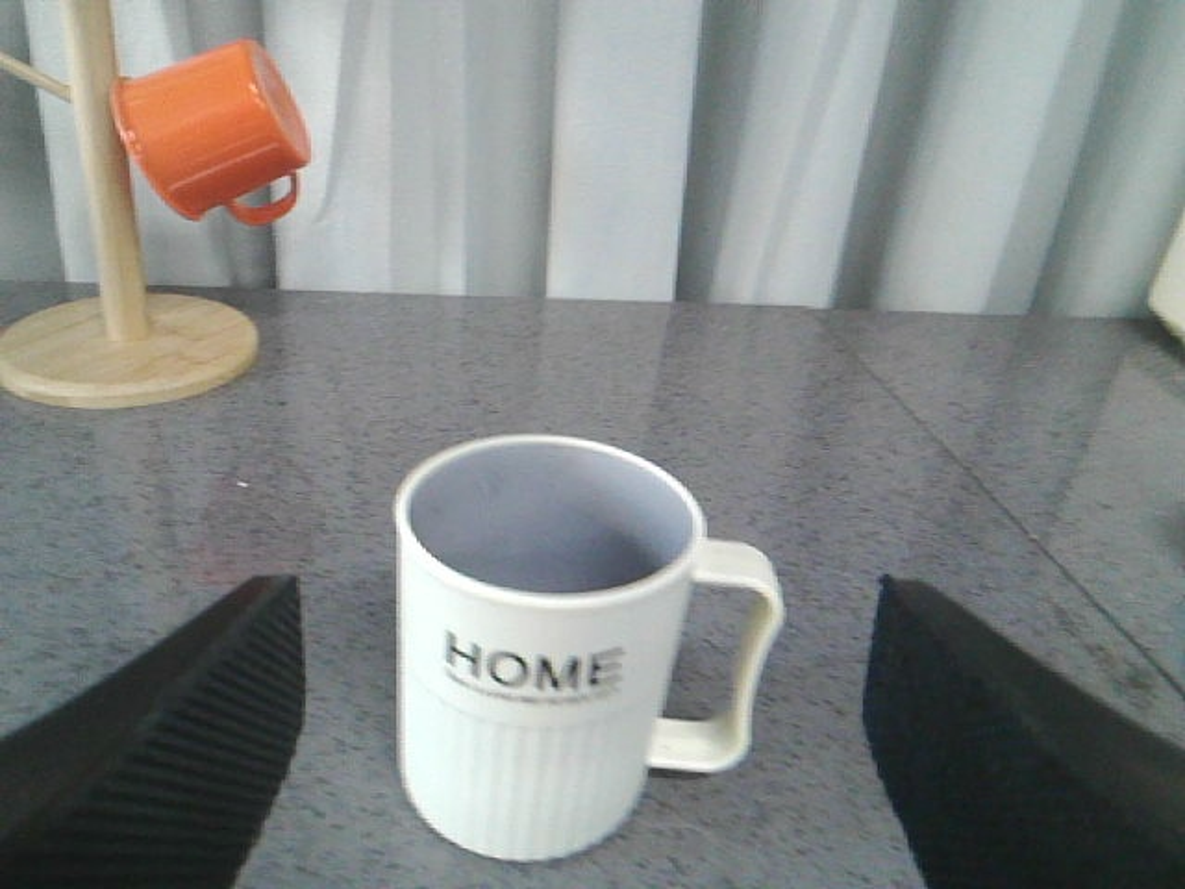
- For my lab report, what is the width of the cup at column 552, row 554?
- Close to 10.3 centimeters.
